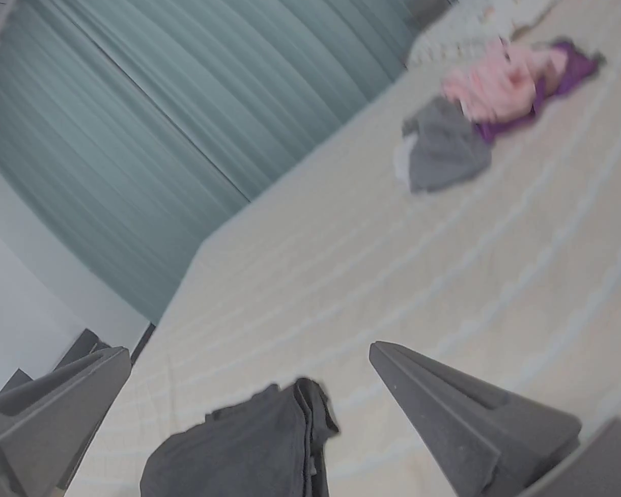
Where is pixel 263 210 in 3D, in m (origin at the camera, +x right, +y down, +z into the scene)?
(-0.197, -0.165, 1.122)

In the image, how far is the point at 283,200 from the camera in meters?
1.029

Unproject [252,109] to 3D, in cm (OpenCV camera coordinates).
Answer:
(-32.0, -84.0, 143.8)

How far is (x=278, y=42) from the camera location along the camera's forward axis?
1.253m

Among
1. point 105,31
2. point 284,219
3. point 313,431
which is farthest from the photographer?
point 105,31

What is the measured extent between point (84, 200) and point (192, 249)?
101.5cm

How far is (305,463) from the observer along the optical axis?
253mm

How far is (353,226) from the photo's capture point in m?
0.561

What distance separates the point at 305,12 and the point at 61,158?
2.069 m

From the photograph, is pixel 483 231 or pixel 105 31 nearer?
pixel 483 231

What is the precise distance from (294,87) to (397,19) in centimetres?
77.7

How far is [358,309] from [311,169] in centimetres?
80.4

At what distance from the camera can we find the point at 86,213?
164.8 cm

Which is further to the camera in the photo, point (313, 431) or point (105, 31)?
point (105, 31)

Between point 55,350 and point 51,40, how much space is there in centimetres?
248.3

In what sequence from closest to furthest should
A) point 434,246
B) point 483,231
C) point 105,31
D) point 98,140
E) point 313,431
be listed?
point 313,431 < point 483,231 < point 434,246 < point 105,31 < point 98,140

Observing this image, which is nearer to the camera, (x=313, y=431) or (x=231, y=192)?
(x=313, y=431)

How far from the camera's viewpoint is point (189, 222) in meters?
1.785

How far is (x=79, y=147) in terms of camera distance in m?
1.373

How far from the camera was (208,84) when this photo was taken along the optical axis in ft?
4.336

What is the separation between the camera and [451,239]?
36.7cm

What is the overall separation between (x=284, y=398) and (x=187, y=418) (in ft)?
0.809

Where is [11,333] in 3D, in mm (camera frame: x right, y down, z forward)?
(-2242, 772, 1174)
